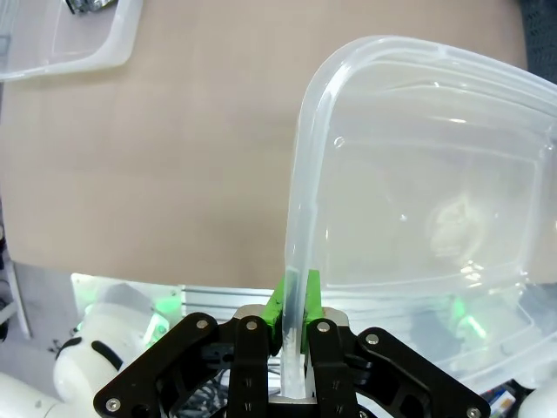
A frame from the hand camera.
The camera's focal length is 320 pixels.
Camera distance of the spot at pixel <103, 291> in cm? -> 54.2
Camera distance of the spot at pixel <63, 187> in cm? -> 37.8
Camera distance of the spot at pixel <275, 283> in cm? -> 43.1
